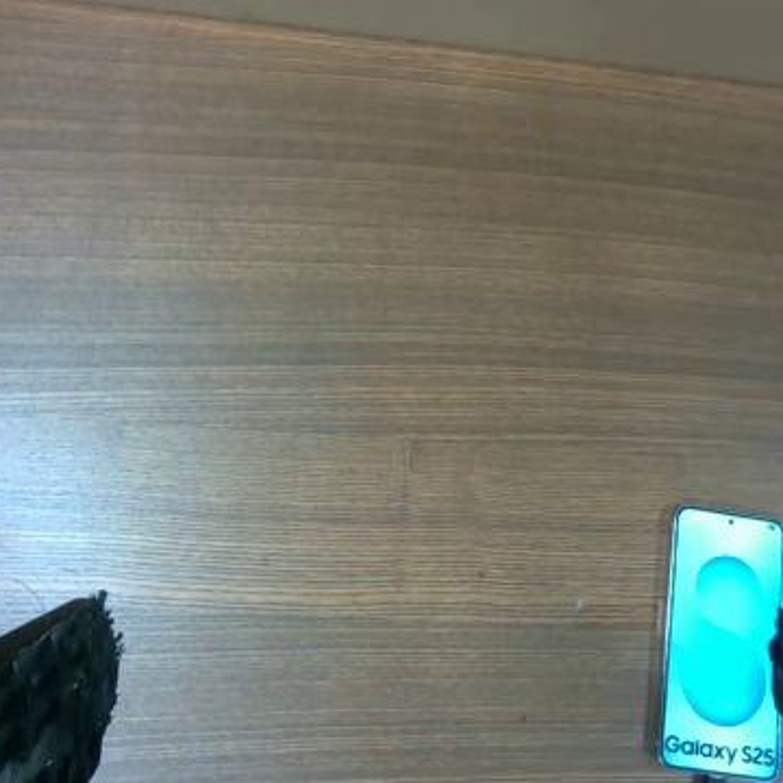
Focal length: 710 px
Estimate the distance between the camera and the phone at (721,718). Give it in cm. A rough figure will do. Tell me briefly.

Somewhere near 40 cm.

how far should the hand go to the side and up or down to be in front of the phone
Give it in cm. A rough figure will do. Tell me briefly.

Approximately 15 cm to the right and 27 cm down.

